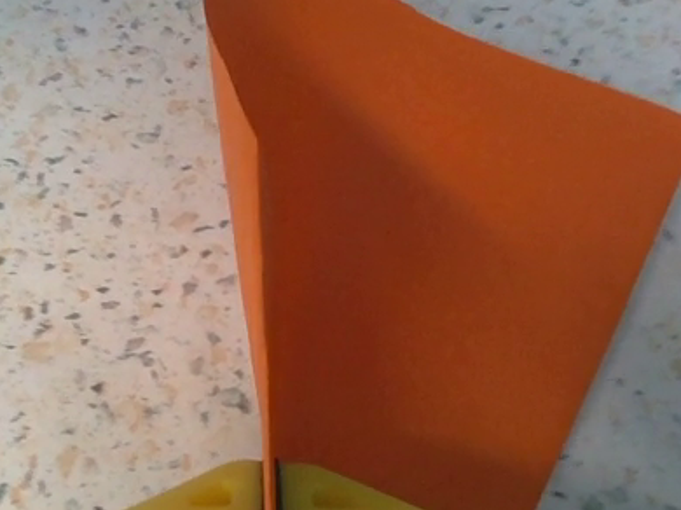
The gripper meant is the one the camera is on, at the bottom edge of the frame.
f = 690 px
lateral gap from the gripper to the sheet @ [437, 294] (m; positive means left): -0.03
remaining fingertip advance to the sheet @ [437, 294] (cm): 4
